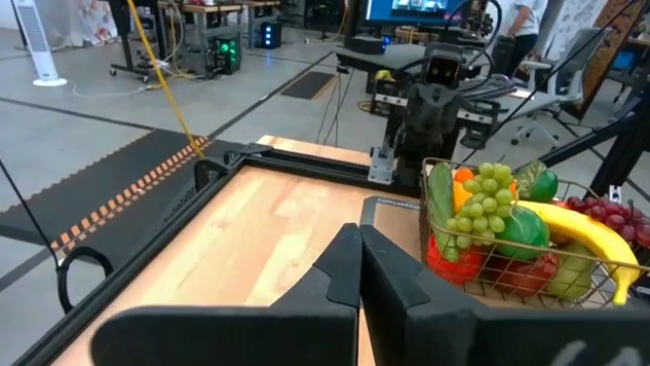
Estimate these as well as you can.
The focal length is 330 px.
Estimate depth: the spot at pixel (158, 205). Reply in plain English. -> Looking through the camera, the spot at pixel (158, 205) is about 194 cm away.
Estimate depth: the spot at pixel (93, 94). Reply in plain English. -> Looking through the camera, the spot at pixel (93, 94) is about 342 cm away.
Estimate depth: the spot at pixel (190, 47). Reply in plain English. -> Looking through the camera, the spot at pixel (190, 47) is about 440 cm away.
Estimate depth: the spot at pixel (628, 183). Reply in plain English. -> Looking through the camera, the spot at pixel (628, 183) is about 282 cm away.
Estimate depth: the spot at pixel (390, 256). Reply in plain English. -> Looking through the camera, the spot at pixel (390, 256) is about 8 cm away.
Estimate depth: the spot at pixel (319, 333). Reply in plain English. -> Looking through the camera, the spot at pixel (319, 333) is about 4 cm away.
How far do you reckon the spot at pixel (628, 183) is from the spot at pixel (203, 20)? Reply in plain English. -> In the real scene, the spot at pixel (628, 183) and the spot at pixel (203, 20) are separated by 488 cm, point to point.
How far does the spot at pixel (203, 20) lie from the point of view of this shot? Reply in plain English. -> The camera is separated from the spot at pixel (203, 20) by 425 cm.
